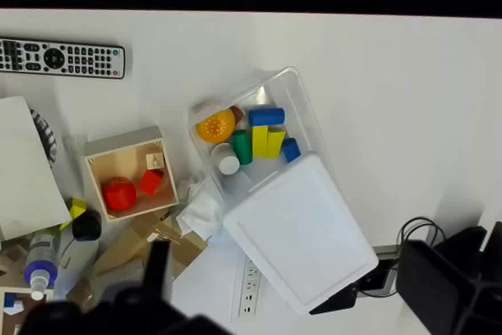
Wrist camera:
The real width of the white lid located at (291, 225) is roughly 0.186 metres.
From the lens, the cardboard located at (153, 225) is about 0.799 metres away.
